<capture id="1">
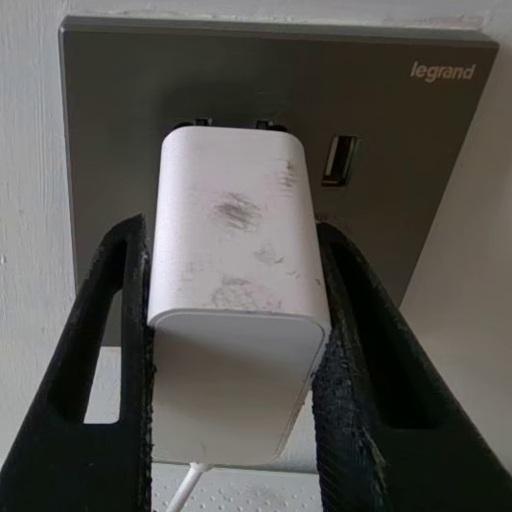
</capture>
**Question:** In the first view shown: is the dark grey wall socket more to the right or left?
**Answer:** Right

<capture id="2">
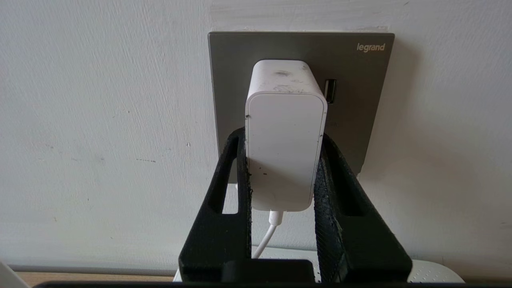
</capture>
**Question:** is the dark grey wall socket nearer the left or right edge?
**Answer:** Right

